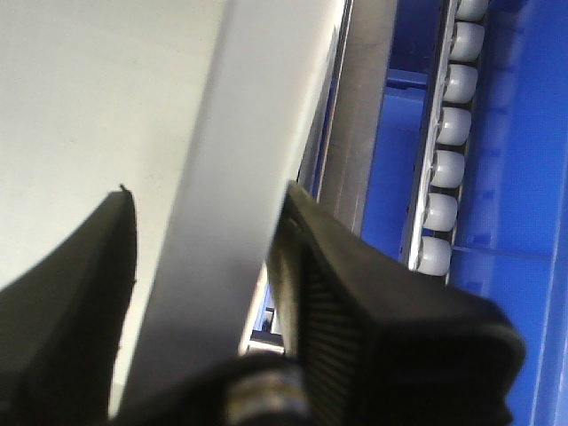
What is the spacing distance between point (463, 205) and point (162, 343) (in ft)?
0.977

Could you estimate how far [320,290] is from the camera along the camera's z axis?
81mm

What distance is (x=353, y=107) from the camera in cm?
29.7

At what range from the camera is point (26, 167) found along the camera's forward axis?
27.7 centimetres

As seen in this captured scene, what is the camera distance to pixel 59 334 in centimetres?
6.2

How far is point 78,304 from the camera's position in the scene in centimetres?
7.0

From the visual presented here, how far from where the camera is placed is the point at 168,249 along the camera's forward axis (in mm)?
82

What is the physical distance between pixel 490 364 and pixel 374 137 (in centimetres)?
24.4

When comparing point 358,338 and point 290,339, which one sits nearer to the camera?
point 358,338

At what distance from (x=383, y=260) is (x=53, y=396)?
56 millimetres

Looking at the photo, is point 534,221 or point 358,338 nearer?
point 358,338

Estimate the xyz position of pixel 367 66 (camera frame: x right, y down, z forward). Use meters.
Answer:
(0.057, -0.090, 0.300)

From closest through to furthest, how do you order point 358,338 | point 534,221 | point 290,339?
point 358,338 → point 290,339 → point 534,221

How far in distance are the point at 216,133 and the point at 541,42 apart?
0.281 m

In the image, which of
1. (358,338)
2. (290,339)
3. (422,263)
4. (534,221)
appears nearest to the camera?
(358,338)

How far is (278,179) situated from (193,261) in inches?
0.89

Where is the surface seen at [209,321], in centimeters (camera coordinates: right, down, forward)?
(-1.4, 2.3, 8.2)

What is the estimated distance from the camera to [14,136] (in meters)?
0.275

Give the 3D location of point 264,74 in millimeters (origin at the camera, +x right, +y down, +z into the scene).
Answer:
(-4, -23, 82)

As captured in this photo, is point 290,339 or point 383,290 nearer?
point 383,290

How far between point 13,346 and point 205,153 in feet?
0.141

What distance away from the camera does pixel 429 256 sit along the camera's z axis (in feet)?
1.089

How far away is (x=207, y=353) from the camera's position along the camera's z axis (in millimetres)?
82
